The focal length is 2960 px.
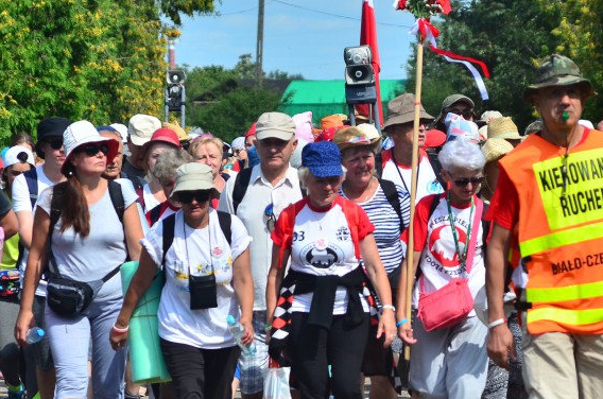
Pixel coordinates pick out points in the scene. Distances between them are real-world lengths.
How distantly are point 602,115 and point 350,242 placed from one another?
186ft

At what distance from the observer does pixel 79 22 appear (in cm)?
7940

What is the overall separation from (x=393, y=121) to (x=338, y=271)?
4.47 metres

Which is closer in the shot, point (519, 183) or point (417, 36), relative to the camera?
point (519, 183)

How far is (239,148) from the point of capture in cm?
3667

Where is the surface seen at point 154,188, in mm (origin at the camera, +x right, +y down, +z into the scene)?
(-1001, -76, 20153)

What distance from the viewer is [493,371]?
17.9m

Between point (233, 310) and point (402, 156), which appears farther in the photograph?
point (402, 156)

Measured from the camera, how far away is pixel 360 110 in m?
36.9

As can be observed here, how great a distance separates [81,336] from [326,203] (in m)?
1.57

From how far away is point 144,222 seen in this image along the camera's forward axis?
17.9 m

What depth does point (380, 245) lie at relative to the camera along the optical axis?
59.3 feet

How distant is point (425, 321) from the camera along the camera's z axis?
1645 centimetres

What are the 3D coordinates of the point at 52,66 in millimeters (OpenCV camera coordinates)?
(-6427, -3439, 76463)

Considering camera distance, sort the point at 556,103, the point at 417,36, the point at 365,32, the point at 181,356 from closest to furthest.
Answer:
the point at 556,103
the point at 181,356
the point at 417,36
the point at 365,32

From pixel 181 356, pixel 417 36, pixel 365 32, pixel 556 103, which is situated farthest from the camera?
pixel 365 32

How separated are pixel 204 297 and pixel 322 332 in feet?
2.21

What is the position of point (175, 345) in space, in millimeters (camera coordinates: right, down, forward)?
(-682, 791, 16018)

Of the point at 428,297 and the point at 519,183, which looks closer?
the point at 519,183

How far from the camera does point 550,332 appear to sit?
12.3 meters

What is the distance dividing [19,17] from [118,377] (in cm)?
5419

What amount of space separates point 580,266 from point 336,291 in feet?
12.8

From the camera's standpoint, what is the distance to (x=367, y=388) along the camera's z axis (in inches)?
1035
